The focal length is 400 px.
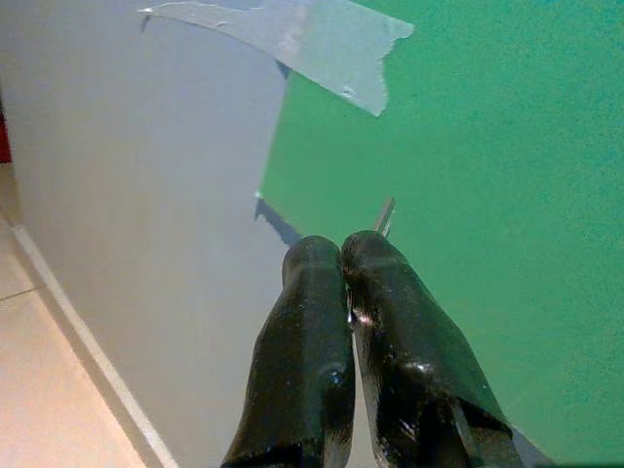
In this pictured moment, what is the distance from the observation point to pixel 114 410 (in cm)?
70.3

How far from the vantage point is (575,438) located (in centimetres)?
16.5

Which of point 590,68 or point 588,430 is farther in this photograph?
point 588,430

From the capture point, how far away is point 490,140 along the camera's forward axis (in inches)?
6.11

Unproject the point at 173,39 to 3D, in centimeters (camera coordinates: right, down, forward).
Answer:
(-10.0, -13.7, 28.1)

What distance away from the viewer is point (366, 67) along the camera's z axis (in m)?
0.181

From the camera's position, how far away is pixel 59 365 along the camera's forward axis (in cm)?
80.8

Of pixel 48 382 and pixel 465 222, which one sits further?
pixel 48 382

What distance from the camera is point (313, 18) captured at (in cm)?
19.3

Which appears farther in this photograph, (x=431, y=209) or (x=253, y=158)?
(x=253, y=158)

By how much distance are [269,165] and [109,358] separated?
23.11 inches

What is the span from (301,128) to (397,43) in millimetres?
68

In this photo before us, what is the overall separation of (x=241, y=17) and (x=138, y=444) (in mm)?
697

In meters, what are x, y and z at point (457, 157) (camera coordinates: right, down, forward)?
(0.060, -0.031, 0.165)

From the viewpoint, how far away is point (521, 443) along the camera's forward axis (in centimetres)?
18.2

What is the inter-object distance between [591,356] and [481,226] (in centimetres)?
6.4

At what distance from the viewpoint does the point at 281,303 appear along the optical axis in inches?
2.73
